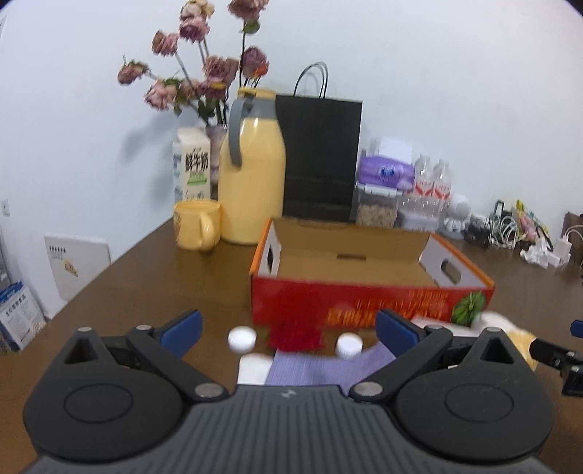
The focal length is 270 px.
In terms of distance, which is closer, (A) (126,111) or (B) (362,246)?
(B) (362,246)

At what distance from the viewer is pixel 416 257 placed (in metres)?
0.523

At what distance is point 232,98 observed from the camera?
65.0 centimetres

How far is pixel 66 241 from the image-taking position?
2.792 feet

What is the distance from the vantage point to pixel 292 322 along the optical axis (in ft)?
1.018

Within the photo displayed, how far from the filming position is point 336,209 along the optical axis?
0.668 meters

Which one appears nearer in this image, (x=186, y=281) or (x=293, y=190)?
(x=186, y=281)

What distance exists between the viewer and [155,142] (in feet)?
2.383

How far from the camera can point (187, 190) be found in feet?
1.933

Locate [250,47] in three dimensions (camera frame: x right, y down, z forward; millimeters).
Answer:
(-85, -423, 472)

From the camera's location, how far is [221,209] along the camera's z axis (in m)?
0.539

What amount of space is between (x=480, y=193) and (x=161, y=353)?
97.5 centimetres

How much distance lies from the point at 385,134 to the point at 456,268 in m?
0.464

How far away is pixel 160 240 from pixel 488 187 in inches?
38.87

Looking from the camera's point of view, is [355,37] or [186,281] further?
[355,37]

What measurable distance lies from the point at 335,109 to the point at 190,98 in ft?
1.147

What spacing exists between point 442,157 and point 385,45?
37.9cm

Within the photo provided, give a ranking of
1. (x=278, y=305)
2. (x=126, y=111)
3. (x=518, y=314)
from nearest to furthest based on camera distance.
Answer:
(x=278, y=305), (x=518, y=314), (x=126, y=111)

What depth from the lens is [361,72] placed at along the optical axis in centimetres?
63.5

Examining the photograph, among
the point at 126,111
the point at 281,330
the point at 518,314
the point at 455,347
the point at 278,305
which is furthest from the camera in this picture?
the point at 126,111

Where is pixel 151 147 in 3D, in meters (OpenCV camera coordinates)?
(-0.432, -0.301, 0.732)

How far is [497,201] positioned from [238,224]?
0.854 m

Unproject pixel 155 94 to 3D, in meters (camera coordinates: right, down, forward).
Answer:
(-0.282, -0.311, 0.458)
